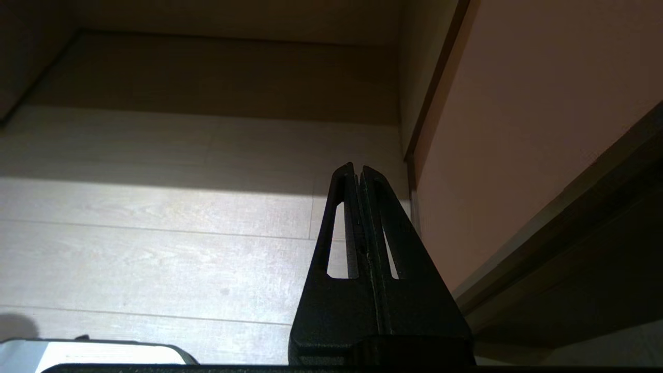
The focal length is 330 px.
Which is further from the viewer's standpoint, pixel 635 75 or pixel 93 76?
pixel 93 76

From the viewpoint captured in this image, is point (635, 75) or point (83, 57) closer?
point (635, 75)

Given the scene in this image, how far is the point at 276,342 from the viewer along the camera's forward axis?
680mm

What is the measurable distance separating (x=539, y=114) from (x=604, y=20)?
98mm

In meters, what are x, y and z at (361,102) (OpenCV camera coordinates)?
(0.088, -0.263, 1.059)

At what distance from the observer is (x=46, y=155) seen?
0.913 meters

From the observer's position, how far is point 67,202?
2.750 ft

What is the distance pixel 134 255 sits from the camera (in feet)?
2.528

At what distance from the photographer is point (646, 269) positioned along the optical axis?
0.316 metres

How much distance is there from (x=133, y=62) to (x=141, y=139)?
353 mm

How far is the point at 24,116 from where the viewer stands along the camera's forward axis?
0.982 meters

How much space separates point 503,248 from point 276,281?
0.511m

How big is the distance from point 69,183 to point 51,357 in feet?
1.917

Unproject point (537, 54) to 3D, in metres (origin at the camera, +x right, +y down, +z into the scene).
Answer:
(0.215, -0.138, 0.350)

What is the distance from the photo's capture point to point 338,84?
1100mm

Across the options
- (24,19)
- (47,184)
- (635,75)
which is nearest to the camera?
(635,75)

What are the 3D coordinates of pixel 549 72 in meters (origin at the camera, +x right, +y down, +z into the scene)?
(0.213, -0.111, 0.327)

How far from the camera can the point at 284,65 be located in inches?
44.83

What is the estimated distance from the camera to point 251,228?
817 millimetres

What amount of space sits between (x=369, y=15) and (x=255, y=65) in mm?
417

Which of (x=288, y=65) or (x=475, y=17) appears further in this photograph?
(x=288, y=65)

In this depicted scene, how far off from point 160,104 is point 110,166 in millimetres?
246

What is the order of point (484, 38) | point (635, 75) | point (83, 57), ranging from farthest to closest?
1. point (83, 57)
2. point (484, 38)
3. point (635, 75)
